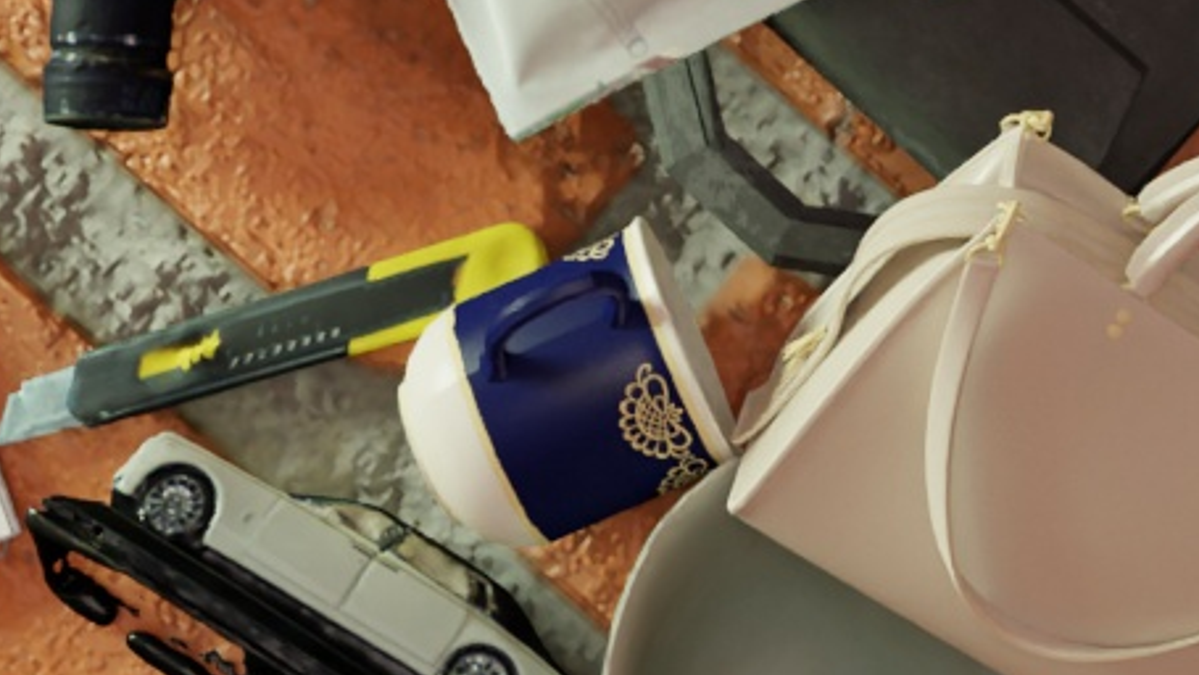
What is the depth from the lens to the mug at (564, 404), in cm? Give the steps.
Opposite edges: (419, 467), (701, 335)
Physical span parallel to the image plane ≈ 9.7 cm
Span in the image = sqrt((701 - 419)^2 + (467 - 335)^2) = 311 px
Focal length ≈ 2420 px
Distance from the camera = focal length * physical span / span in the image = 2420 * 9.7 / 311 = 75.5 cm
